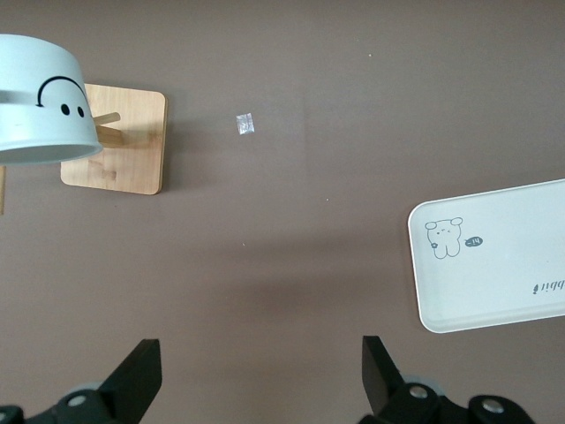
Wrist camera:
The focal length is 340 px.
left or right for the small pale scrap
Tell me briefly. -> Left, as far as I can tell.
Along the gripper's forward direction, how far do the fingertips have left to the small pale scrap? Tell me briefly. -> About 38.4 centimeters along the axis.
Should the arm shift up or down, in the image from its camera, to be aimed at the small pale scrap? Tell me briefly. -> That's a move up.
